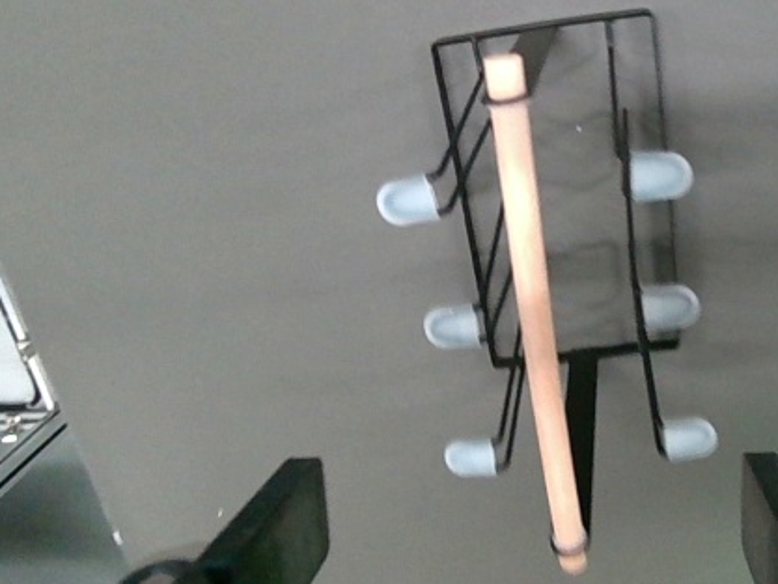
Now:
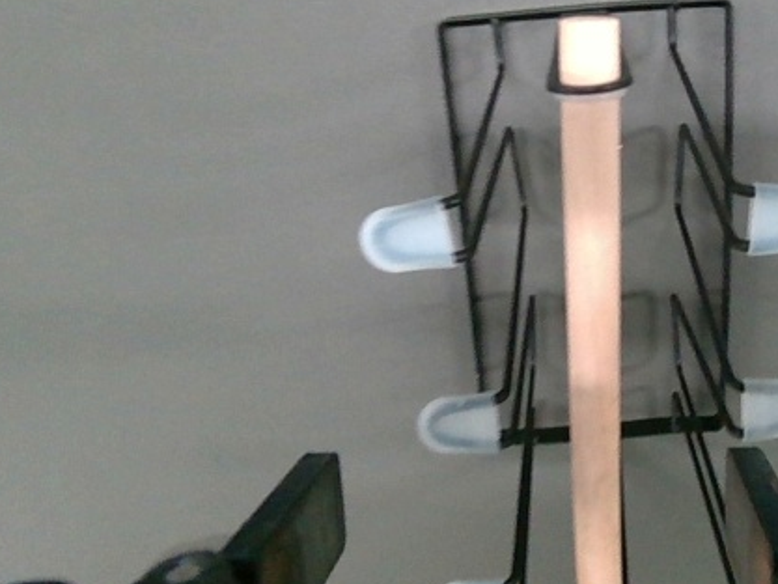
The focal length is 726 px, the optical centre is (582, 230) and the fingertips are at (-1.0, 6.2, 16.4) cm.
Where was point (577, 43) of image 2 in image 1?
[494, 71]
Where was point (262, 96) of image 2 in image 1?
[304, 106]
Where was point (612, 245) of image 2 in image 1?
[533, 213]
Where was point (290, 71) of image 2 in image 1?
[323, 86]
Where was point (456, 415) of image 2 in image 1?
[448, 320]
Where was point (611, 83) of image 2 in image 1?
[520, 95]
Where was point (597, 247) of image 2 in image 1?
[523, 215]
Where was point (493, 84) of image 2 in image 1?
[474, 87]
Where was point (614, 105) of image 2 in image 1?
[524, 110]
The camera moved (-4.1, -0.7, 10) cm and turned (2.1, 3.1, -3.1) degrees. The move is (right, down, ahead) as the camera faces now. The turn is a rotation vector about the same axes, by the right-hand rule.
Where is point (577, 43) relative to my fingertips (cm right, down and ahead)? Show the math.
Match in image 1: (494, 71)
Lens distortion: small
With the camera's turn undone = (494, 71) rotated by (-2.1, -3.1, 3.1) degrees = (463, 92)
Disparity in x = 463 - 577 = -114 px
Pixels from centre = 463 - 582 = -119 px
Depth = (focal length * move right - pixels from centre * move ahead) / disparity = (726 * (-4.1) - (-119) * 10) / (-114) = (-2976.6 - (-1190)) / (-114) = -1786.6 / (-114) = 15.7 cm
Right of the camera = (x - centre x) * depth / focal length = (577 - 582) * 15.7 / 726 = -0.1 cm
Down from the camera = (y - centre y) * depth / focal length = (43 - 230) * 15.7 / 726 = -4.0 cm
From the fingertips = (right, down, depth) - fingertips = (-0.1, -4.0, 15.7) - (-1.0, 6.2, 16.4) = (0.9, -10.2, -0.7) cm
Between the fingers? no
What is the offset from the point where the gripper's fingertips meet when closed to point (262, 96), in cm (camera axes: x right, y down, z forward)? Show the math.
Match in image 1: (304, 106)
Lens distortion: small
With the camera's turn undone = (304, 106) rotated by (-2.1, -3.1, 3.1) degrees = (266, 115)
Disparity in y = 115 - 96 = 19 px
Pixels from centre = 115 - 230 = -115 px
Depth = (focal length * move down - pixels from centre * move ahead) / disparity = (726 * (-0.7) - (-115) * 10) / 19 = (-508.2 - (-1150)) / 19 = 641.8 / 19 = 33.8 cm
Right of the camera = (x - centre x) * depth / focal length = (262 - 582) * 33.8 / 726 = -14.9 cm
Down from the camera = (y - centre y) * depth / focal length = (96 - 230) * 33.8 / 726 = -6.2 cm
From the fingertips = (right, down, depth) - fingertips = (-14.9, -6.2, 33.8) - (-1.0, 6.2, 16.4) = (-13.9, -12.4, 17.4) cm
Between the fingers? no
